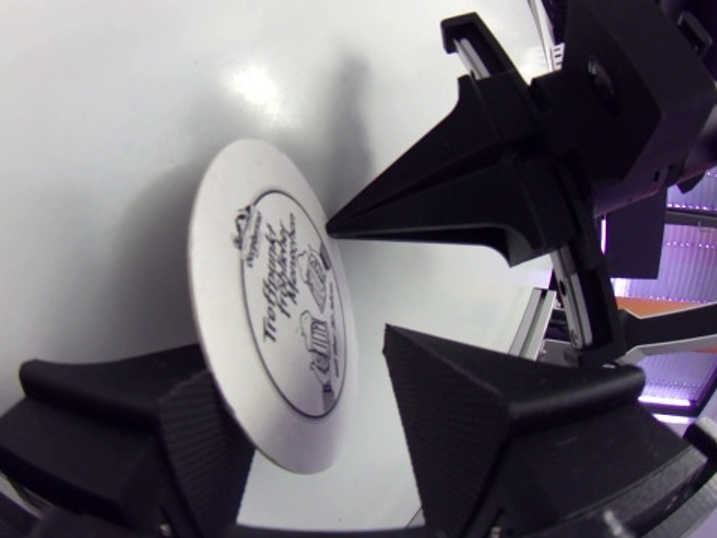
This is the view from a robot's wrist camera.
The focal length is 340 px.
Prompt: the depth at the coaster at pixel <271, 299>? Give it in m. Return JSON.
Response: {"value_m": 0.086}

Prompt: Measure the straight-line distance from pixel <293, 29> to the coaster at pixel <271, 299>. Give it in m. Return JSON.
Response: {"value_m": 0.116}

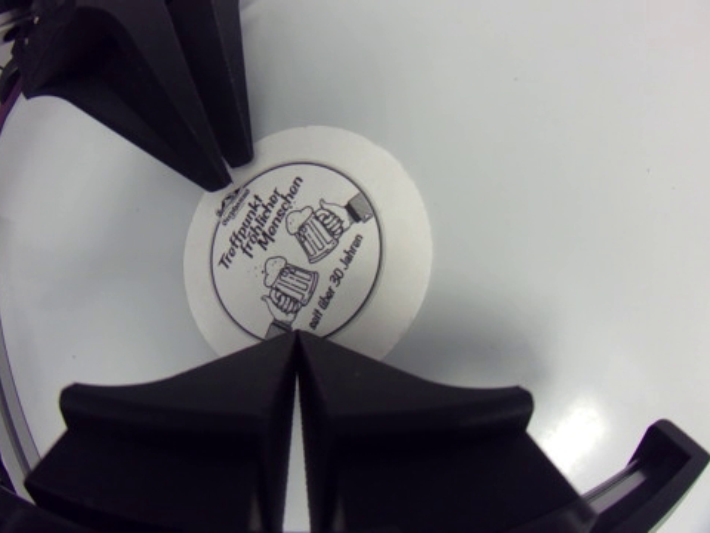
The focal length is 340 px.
Prompt: the depth at the coaster at pixel <315, 252>? Give it in m. Return JSON.
Response: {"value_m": 0.119}

Prompt: Measure the straight-line distance from the coaster at pixel <315, 252> to pixel <153, 104>. Give it in m. Return JSON.
Response: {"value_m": 0.073}

